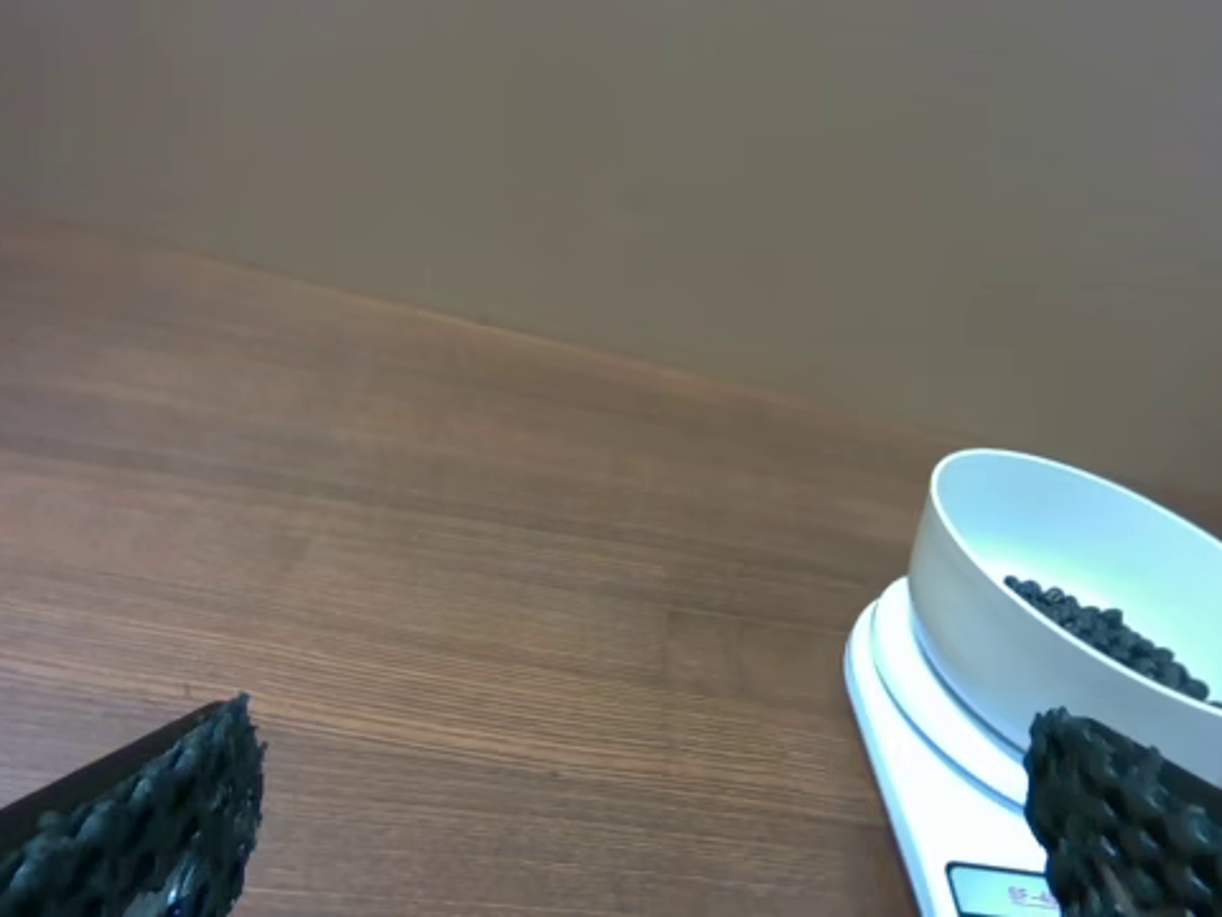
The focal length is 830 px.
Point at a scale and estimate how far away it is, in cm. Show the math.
Pixel: (953, 778)
Edge pixels: (879, 779), (1002, 738)
Apparent size = √((1002 - 879)² + (779 - 738)²) = 130 px
Physical size ≈ 4.8 cm
Depth = focal length × physical size / apparent size = 830 × 4.8 / 130 = 30.6 cm
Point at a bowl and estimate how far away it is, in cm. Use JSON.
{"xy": [1027, 520], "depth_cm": 39.9}
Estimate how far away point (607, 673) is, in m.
0.34
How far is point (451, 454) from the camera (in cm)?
44.5
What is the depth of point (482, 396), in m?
0.51
